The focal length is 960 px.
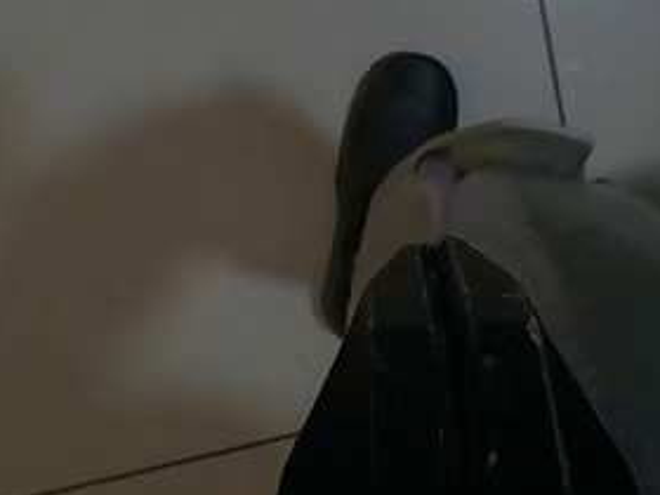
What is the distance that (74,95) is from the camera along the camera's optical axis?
0.629m

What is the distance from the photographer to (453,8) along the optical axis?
62.0 centimetres

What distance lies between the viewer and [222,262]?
65.8cm

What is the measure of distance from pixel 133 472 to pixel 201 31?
1.042 feet

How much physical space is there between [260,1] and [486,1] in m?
0.150

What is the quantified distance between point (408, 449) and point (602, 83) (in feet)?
1.976

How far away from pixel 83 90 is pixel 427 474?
0.593 meters

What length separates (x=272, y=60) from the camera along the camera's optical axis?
0.626 metres

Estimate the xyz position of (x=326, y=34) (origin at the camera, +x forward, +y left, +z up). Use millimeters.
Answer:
(622, 2, 142)

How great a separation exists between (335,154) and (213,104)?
8.8cm

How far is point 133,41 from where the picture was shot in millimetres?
622

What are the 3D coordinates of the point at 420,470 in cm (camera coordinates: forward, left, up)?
(7.3, -0.7, -1.7)

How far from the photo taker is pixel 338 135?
637 mm

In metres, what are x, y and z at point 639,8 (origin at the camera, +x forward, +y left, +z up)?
(0.624, -0.210, 0.162)

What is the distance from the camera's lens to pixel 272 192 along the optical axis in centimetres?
64.5

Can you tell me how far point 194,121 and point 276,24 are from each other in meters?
0.084

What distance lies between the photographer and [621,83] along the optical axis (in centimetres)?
63.6

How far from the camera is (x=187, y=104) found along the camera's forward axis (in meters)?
0.632
